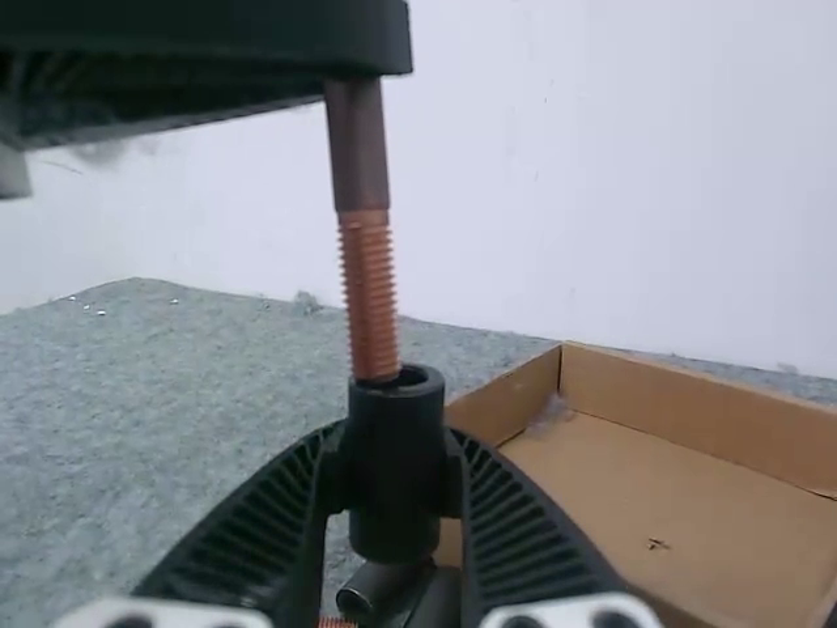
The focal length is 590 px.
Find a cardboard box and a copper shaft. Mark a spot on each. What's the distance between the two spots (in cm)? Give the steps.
Cardboard box: at (699, 478), depth ~ 29.9 cm
Copper shaft: at (353, 101), depth ~ 10.3 cm
Difference across the image ~ 19.1 cm
Depth difference = 29.9 - 10.3 = 19.6 cm
Straight-line distance = sqrt(difference across the image**2 + depth difference**2) = sqrt(19.1**2 + 19.6**2) = 27.4 cm
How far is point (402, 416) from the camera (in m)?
0.11
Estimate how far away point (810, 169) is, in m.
0.37
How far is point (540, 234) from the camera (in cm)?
47.3
